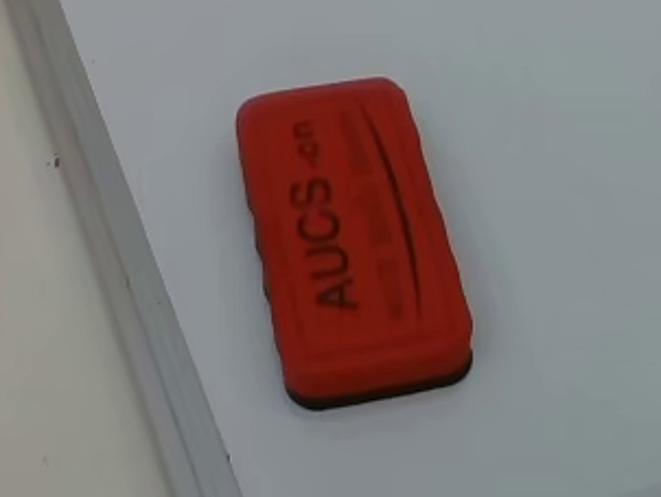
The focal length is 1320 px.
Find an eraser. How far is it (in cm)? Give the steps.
Location: (368, 309)
Edge pixels: (261, 258), (443, 222)
Span in the image = √((443 - 261)² + (258 - 222)²) = 186 px
Actual span ≈ 4.6 cm
Distance = focal length · actual span / span in the image = 1320 · 4.6 / 186 = 32.6 cm
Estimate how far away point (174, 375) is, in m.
0.325
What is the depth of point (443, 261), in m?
0.327
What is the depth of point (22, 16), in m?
0.385
